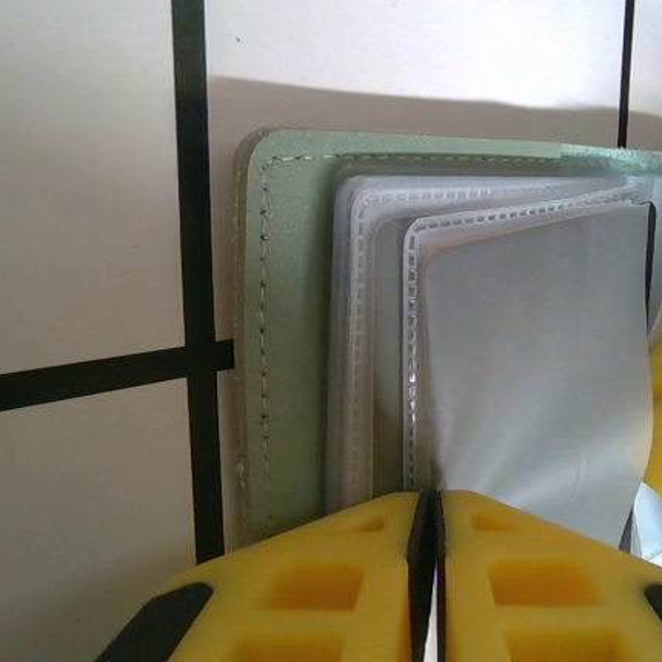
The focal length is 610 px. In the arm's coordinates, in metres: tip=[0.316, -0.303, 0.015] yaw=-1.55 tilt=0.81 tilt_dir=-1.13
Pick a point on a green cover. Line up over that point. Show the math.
Green cover: pixel (288, 170)
Spot straight below the gripper: (381, 493)
Gap right in the picture ≈ -0.018 m
Gap up in the picture ≈ 0.052 m
Picture right, in the arm's axes = (cos(yaw), sin(yaw)) = (cos(-1.55), sin(-1.55)) = (0.021, -1.000)
Picture up, in the arm's axes = (-sin(yaw), cos(yaw)) = (1.000, 0.021)
Move = gap right × picture right + gap up × picture up = -0.018 × (0.021, -1.000) + 0.052 × (1.000, 0.021) = (0.052, 0.019) m
Target = tip + move = (0.316, -0.303) + (0.052, 0.019) = (0.368, -0.284) m
Distance to move = √(0.052² + 0.019²) = 0.055 m
Lined up before the move (within 0.02 m)? 0.055 ≥ 0.02, so no
